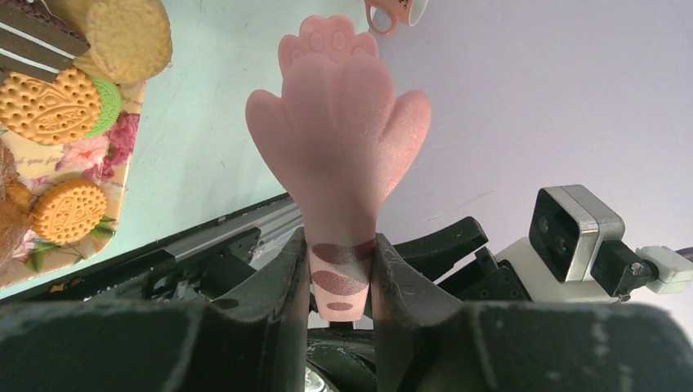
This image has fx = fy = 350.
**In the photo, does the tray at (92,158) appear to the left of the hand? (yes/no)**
yes

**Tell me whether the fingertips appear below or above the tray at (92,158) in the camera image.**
below

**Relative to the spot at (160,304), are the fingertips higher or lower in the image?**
higher

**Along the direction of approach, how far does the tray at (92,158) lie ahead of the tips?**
10.2 cm

